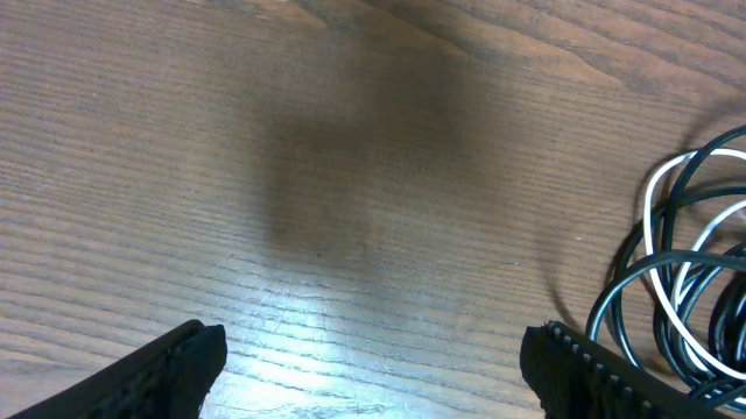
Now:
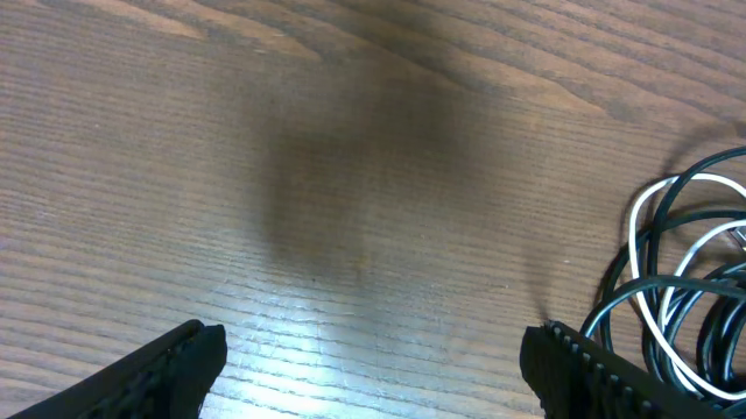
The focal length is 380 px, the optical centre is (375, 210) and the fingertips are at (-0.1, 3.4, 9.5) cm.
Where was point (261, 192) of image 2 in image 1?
[265, 165]
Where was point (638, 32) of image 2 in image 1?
out of view
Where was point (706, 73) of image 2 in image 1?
[731, 43]
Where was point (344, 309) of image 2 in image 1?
[350, 284]
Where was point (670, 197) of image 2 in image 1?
[688, 173]
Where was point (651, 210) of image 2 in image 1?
[667, 186]
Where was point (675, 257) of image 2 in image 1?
[691, 235]
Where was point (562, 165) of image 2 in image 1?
[576, 139]
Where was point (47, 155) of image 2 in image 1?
[44, 125]
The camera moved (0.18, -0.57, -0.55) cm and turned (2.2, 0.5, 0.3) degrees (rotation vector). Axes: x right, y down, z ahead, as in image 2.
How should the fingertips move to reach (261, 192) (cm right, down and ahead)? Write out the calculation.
Same point in image 1: (265, 165)
Lens distortion: small
Corrected for the turn = (265, 165) rotated by (-2.2, -0.5, -0.3) degrees = (262, 180)
Shift in y = 180 - 192 = -12 px
Pixels from centre = 180 - 210 = -30 px
Depth = (focal length * move down - pixels from centre * move ahead) / shift = (380 * (-0.57) - (-30) * (-0.55)) / (-12) = (-216.6 - 16.5) / (-12) = -233.1 / (-12) = 19.4 cm
Right of the camera = (x - centre x) * depth / focal length = (261 - 375) * 19.4 / 380 = -5.8 cm
Down from the camera = (y - centre y) * depth / focal length = (192 - 210) * 19.4 / 380 = -0.9 cm
Offset = (right, down, depth) - fingertips = (-5.8, -0.9, 19.4) - (-0.1, 3.4, 9.5) = (-5.7, -4.3, 9.9) cm
Between the fingers? no
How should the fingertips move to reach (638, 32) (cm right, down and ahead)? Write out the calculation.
Same point in image 1: out of view, so can't triangulate
Estimated depth ≈ 21.5 cm
Right of the camera ≈ 15.1 cm
Down from the camera ≈ -10.2 cm
Offset = (right, down, depth) - fingertips = (15.1, -10.2, 21.5) - (-0.1, 3.4, 9.5) = (15.2, -13.6, 12.0) cm
Between the fingers? no
